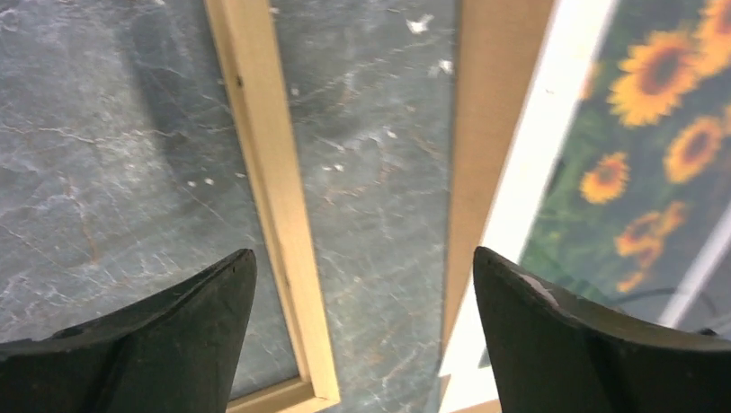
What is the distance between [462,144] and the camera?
21.2 cm

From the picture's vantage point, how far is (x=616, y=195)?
28.2cm

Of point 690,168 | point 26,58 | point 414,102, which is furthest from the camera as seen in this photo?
point 690,168

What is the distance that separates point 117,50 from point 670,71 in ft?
0.991

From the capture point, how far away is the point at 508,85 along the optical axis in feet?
0.672

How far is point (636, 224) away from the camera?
0.310 m

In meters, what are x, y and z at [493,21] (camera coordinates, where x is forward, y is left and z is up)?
(0.185, -0.061, 0.089)

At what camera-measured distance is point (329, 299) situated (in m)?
0.232

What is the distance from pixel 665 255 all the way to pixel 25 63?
0.461 metres

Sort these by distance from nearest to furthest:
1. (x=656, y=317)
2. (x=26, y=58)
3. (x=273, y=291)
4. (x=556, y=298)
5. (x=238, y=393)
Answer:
1. (x=556, y=298)
2. (x=26, y=58)
3. (x=273, y=291)
4. (x=238, y=393)
5. (x=656, y=317)

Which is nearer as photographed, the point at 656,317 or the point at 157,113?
the point at 157,113

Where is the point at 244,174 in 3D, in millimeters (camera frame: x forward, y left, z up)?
(178, 56, 15)

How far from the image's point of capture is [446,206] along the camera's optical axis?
23.0cm

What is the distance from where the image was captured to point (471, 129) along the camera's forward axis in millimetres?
210

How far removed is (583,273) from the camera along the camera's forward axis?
0.316m

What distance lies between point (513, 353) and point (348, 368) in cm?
18.6

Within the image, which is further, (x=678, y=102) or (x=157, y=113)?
(x=678, y=102)

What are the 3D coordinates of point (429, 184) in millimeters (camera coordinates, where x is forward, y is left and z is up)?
(218, -36, 12)

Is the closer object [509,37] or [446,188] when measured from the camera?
[509,37]

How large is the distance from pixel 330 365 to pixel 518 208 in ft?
0.516

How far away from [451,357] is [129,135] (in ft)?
0.875

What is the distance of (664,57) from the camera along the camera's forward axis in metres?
0.235

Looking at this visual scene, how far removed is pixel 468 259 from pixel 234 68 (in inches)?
7.19
